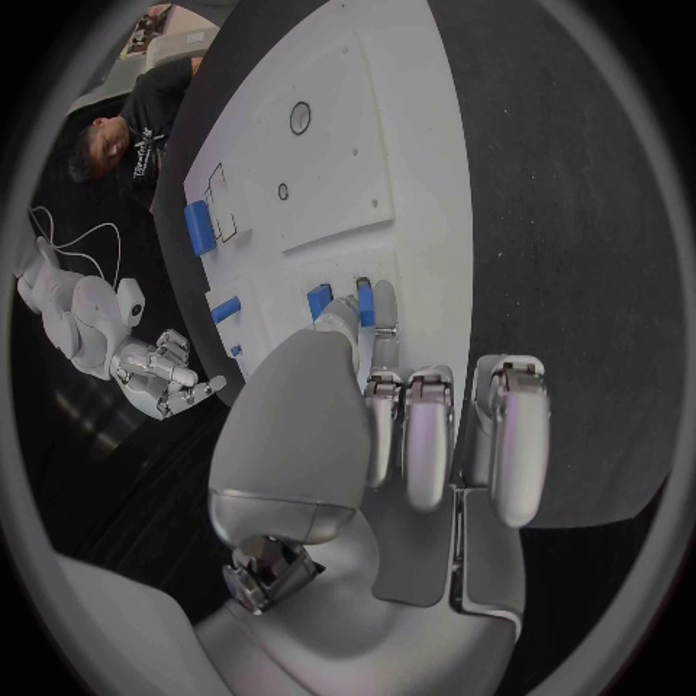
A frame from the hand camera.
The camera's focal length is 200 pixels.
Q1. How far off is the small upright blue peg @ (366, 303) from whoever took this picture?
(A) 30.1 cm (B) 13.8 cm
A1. B

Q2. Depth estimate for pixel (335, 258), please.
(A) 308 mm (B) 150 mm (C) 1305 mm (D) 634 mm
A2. B

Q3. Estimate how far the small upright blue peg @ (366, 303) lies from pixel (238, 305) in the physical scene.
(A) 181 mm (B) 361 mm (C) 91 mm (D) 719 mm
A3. A

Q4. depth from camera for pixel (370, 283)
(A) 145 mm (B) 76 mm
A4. A

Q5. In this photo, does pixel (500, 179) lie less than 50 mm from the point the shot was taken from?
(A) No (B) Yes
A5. A

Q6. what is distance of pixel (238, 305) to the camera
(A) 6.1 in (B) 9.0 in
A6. B

